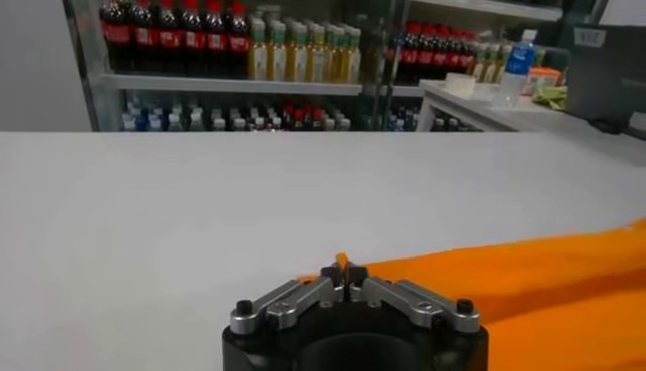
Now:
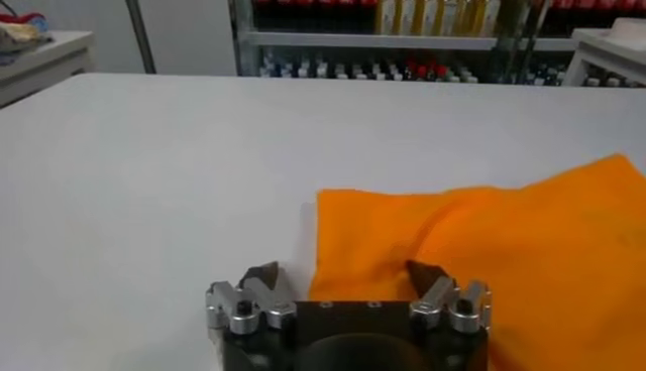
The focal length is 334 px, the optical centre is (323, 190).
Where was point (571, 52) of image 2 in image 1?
[421, 98]
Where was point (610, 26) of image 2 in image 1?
[444, 79]
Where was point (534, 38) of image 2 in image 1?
[391, 86]
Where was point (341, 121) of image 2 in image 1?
[216, 182]
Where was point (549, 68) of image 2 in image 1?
[406, 110]
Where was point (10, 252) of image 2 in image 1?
out of view
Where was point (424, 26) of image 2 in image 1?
[297, 73]
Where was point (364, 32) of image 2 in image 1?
[238, 77]
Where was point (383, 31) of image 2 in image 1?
[257, 77]
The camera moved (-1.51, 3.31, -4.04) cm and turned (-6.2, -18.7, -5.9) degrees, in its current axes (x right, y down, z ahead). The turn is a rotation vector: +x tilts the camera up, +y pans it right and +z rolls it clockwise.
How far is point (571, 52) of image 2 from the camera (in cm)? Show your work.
Same point in image 1: (421, 98)
Lens distortion: small
Without the rotation = (421, 98) rotated by (6.2, 18.7, 5.9) degrees = (579, 56)
Parallax in x = 579 - 571 = 8 px, too small to triangulate
Estimated depth: about 130.8 cm
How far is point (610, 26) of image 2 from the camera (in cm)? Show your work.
Same point in image 1: (444, 79)
Lens distortion: small
Without the rotation = (444, 79) rotated by (6.2, 18.7, 5.9) degrees = (617, 31)
Parallax in x = 617 - 610 = 7 px, too small to triangulate
Estimated depth: about 117.5 cm
